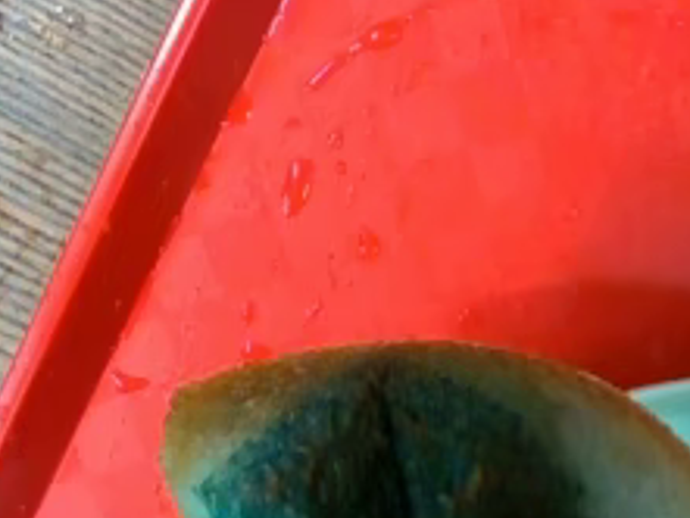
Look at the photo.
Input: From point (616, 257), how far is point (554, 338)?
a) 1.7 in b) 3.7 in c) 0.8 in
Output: c) 0.8 in
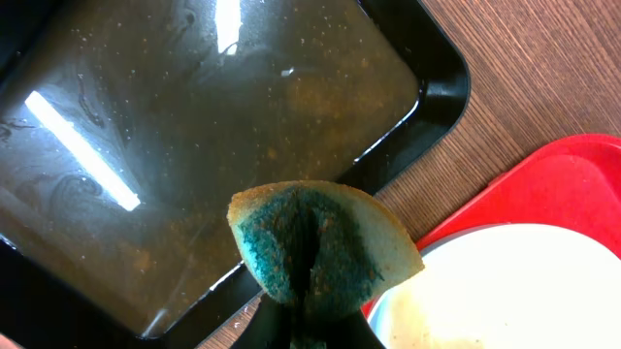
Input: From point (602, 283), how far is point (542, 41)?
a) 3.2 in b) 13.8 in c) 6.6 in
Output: c) 6.6 in
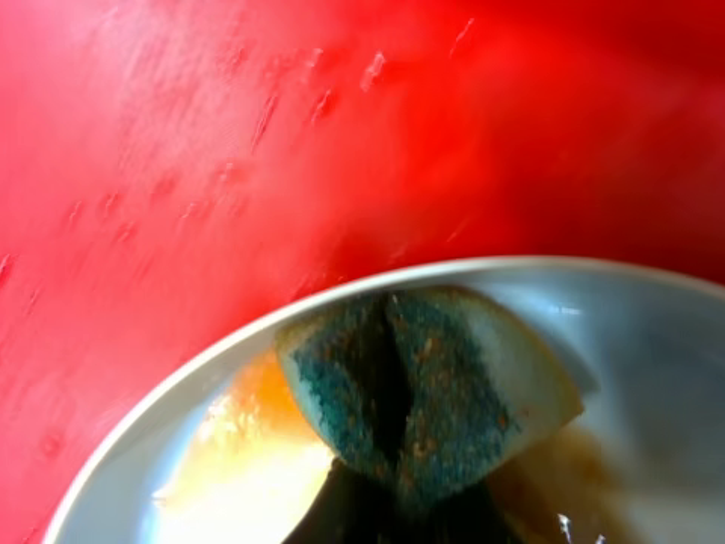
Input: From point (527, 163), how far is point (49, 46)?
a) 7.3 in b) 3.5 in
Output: b) 3.5 in
